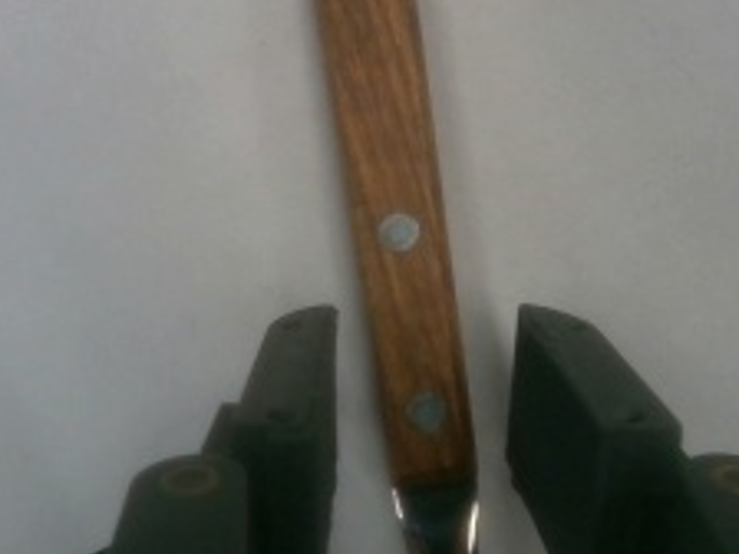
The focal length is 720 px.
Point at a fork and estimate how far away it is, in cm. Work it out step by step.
Pixel: (390, 196)
Edges: (368, 317), (453, 304)
Apparent span = sqrt((453 - 368)^2 + (317 - 304)^2) = 86 px
True span ≈ 1.3 cm
Distance = focal length * true span / apparent span = 720 * 1.3 / 86 = 10.9 cm
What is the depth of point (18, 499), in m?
0.122
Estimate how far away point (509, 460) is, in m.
0.114
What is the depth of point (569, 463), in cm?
7.7
